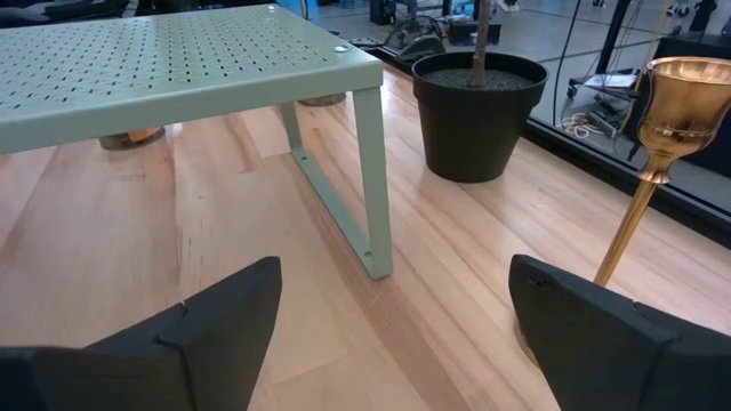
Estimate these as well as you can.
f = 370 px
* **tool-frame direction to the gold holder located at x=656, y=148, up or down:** up
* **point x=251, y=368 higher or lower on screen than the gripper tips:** lower
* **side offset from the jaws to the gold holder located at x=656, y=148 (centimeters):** right: 10.2
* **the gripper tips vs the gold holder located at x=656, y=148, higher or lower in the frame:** lower
